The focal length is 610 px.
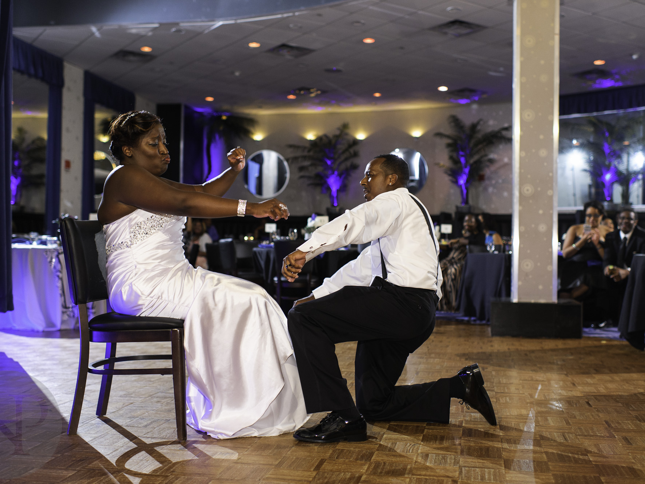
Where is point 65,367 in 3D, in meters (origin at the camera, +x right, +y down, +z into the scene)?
(-1.62, 0.79, 3.78)

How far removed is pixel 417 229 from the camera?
244 centimetres

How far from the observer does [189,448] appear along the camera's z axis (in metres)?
2.25

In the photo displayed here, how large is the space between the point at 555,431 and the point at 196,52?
770 cm

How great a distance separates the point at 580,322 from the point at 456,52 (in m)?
4.88

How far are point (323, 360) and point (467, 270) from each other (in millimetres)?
4344

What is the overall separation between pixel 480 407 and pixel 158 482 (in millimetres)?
1323

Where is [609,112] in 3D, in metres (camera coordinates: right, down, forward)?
(5.39, -2.43, 11.45)

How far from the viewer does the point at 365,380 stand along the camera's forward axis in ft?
8.55

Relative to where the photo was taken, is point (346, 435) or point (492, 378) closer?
point (346, 435)

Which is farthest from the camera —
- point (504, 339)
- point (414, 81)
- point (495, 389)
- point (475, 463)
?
point (414, 81)

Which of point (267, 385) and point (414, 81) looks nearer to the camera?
point (267, 385)

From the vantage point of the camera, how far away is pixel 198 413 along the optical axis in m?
2.48

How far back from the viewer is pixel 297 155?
43.9 feet

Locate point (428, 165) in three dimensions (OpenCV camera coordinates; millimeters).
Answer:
(2223, -1607, 12738)

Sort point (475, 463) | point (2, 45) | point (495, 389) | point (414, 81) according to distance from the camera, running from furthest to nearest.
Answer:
point (414, 81) > point (2, 45) > point (495, 389) > point (475, 463)

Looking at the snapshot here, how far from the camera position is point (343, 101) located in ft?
39.9

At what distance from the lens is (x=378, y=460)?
2.12 metres

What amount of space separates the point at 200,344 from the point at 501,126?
1095 centimetres

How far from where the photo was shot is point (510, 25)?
25.2 ft

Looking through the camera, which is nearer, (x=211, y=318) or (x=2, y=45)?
(x=211, y=318)

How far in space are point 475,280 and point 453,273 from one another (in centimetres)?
42

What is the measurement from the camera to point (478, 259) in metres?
6.20
